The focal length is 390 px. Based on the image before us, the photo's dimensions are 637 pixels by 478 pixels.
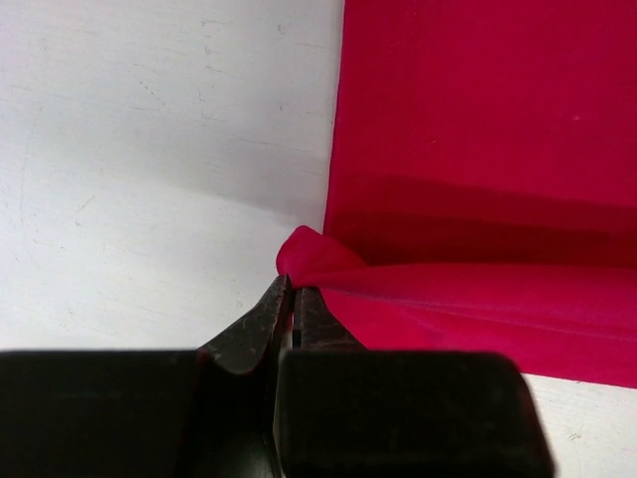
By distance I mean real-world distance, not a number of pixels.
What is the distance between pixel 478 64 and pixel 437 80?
0.044 feet

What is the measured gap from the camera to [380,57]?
0.13 metres

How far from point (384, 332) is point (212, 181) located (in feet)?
0.35

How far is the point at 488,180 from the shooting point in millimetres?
149

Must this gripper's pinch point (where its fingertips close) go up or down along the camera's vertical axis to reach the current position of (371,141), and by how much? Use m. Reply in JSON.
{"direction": "up", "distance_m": 0.056}

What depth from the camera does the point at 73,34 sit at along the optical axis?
0.16 meters

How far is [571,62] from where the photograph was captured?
4.81 inches

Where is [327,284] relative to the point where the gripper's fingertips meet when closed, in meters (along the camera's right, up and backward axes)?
(0.012, 0.000, -0.004)

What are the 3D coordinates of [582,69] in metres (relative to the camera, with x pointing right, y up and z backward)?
(0.086, 0.055, -0.122)

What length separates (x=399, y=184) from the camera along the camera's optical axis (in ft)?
0.52

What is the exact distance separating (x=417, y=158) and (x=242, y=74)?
0.245 ft

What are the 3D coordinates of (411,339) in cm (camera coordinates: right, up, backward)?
(4.9, -4.6, -18.8)

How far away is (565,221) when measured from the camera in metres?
0.15

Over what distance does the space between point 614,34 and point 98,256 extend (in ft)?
0.82

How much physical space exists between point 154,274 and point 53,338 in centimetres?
12.7

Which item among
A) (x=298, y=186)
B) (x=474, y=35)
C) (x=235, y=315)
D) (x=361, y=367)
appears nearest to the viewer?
(x=361, y=367)

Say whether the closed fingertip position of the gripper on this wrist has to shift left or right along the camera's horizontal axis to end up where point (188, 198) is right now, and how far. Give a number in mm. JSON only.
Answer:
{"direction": "left", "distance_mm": 53}

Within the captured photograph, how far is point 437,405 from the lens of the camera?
1.26 inches

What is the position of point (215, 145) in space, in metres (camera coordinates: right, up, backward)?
(-0.041, 0.042, -0.168)

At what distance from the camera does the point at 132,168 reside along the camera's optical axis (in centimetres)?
18.5

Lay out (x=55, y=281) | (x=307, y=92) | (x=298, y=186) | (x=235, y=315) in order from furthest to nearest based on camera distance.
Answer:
(x=55, y=281) > (x=235, y=315) > (x=298, y=186) > (x=307, y=92)

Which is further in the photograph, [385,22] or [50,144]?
[50,144]

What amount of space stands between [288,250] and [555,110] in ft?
0.37

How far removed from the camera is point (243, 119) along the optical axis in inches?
6.25

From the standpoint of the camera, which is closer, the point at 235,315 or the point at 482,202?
the point at 482,202

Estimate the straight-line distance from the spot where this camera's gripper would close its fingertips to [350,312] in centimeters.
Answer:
4.2
